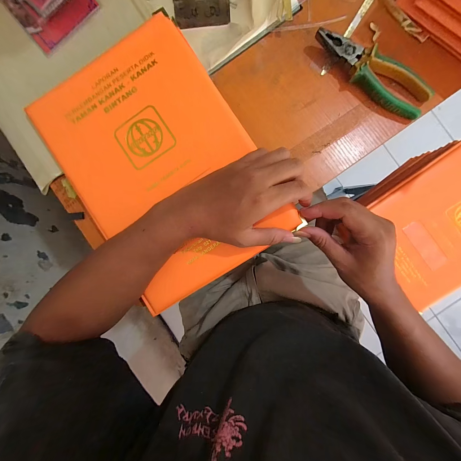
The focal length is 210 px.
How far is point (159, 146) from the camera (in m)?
0.265
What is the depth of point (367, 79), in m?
0.271
